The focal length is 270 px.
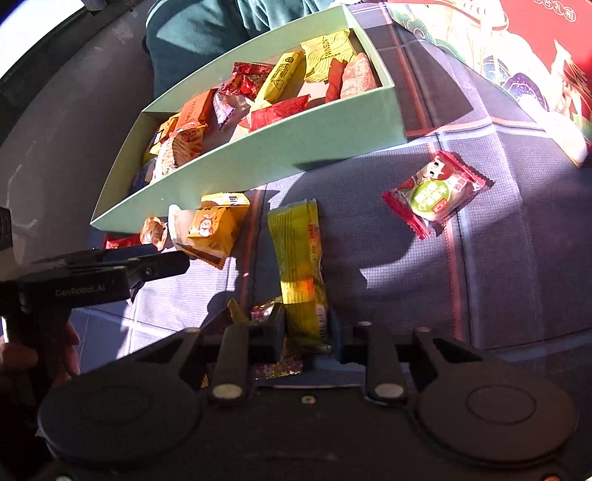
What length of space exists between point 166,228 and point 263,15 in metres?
0.565

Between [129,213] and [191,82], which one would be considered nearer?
[129,213]

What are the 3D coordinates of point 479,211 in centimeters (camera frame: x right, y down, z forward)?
(11.4, -2.1, 15.7)

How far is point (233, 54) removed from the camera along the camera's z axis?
0.322 meters

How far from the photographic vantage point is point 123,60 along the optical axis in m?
0.892

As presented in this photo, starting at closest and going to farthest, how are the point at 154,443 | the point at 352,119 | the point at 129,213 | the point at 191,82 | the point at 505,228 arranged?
the point at 154,443
the point at 505,228
the point at 352,119
the point at 129,213
the point at 191,82

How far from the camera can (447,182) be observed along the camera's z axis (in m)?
0.159

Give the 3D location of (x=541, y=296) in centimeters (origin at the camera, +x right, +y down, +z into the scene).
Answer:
(14.1, 3.3, 12.0)

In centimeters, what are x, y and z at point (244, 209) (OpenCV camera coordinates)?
(-5.3, -2.8, 22.9)

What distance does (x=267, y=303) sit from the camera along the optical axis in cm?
17.1

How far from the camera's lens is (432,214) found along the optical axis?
0.159m

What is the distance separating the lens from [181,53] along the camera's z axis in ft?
1.636

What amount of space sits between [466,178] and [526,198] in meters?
0.049

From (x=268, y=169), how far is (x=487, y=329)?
202 mm

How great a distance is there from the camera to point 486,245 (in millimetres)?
147

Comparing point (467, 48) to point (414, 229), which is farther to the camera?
point (467, 48)

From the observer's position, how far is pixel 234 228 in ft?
0.743

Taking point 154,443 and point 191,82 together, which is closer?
point 154,443

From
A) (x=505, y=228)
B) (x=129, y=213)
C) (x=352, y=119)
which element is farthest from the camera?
(x=129, y=213)

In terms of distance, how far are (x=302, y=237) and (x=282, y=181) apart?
92 mm

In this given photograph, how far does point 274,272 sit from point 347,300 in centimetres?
6.1

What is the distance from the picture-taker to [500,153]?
0.533 feet

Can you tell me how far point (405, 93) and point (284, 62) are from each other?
16.6cm
